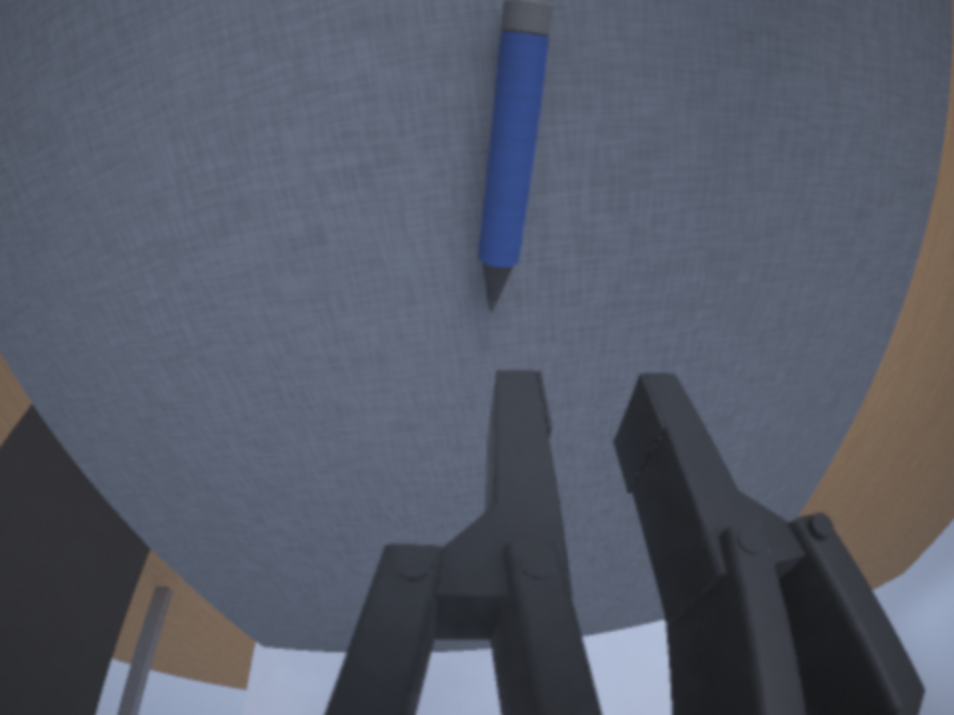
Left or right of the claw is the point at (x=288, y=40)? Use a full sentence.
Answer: Measured against the claw, the point at (x=288, y=40) lies left.
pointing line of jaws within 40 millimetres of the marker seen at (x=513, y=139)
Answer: Yes
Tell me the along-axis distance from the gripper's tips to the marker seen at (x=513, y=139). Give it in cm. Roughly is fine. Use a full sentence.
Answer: The forward distance from the fingertips along the gripper's axis to the marker seen at (x=513, y=139) is 10 centimetres.
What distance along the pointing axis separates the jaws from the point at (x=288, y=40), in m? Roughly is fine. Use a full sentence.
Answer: The remaining forward travel before the fingers are even with the point at (x=288, y=40) is 0.12 metres.
